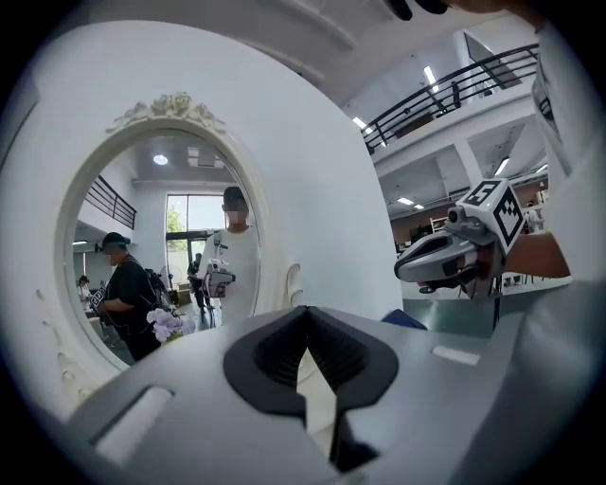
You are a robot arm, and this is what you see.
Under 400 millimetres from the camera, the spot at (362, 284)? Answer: No
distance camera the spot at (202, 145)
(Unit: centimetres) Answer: 25.9
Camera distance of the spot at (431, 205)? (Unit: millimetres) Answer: 4418
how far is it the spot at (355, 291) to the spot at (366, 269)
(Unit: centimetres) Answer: 11.8
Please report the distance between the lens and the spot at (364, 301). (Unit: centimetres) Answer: 52.3
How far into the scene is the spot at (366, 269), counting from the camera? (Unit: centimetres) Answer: 56.9
